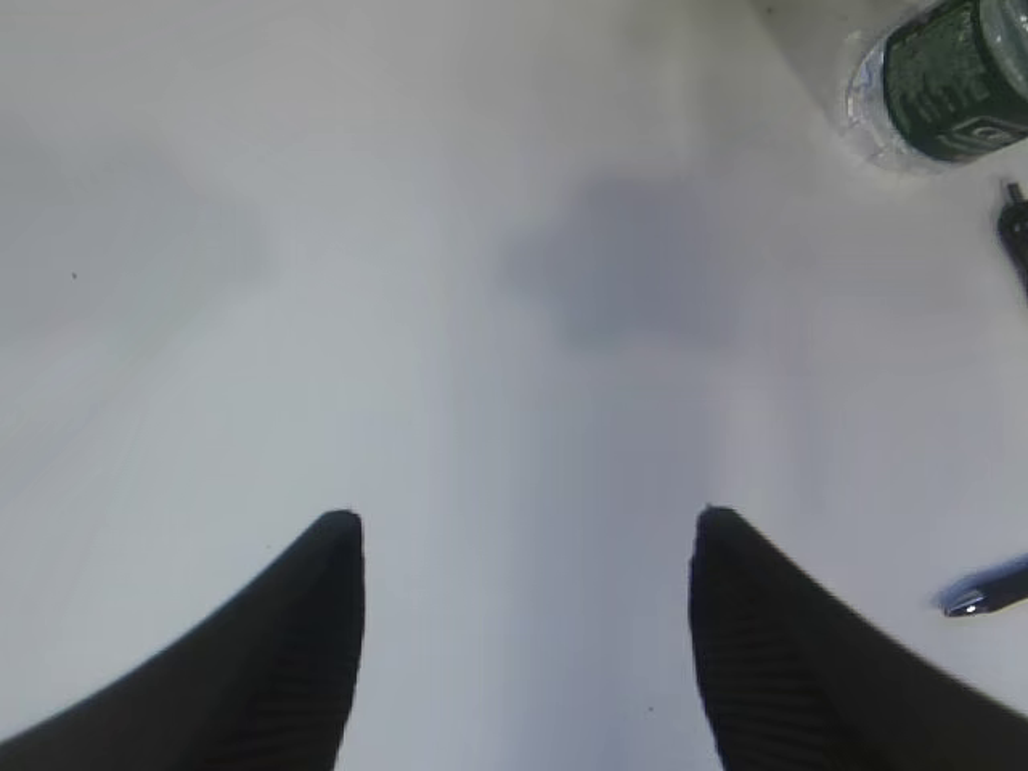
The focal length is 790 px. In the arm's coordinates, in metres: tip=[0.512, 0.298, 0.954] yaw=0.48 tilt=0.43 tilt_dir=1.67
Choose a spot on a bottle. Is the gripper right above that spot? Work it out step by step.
Bottle: at (948, 79)
Going straight down, the gripper lands at: (442, 456)
Offset right in the image ≈ 0.161 m
Offset up in the image ≈ 0.129 m
Image right, in the arm's axes = (cos(yaw), sin(yaw)) = (cos(0.48), sin(0.48)) = (0.887, 0.462)
Image up, in the arm's axes = (-sin(yaw), cos(yaw)) = (-0.462, 0.887)
Move = offset right × image right + offset up × image up = 0.161 × (0.887, 0.462) + 0.129 × (-0.462, 0.887) = (0.083, 0.189) m
Goal = tip + move = (0.512, 0.298) + (0.083, 0.189) = (0.595, 0.487) m
Distance to move = √(0.083² + 0.189²) = 0.206 m
Lined up (within 0.02 m)? 0.206 ≥ 0.02, so no
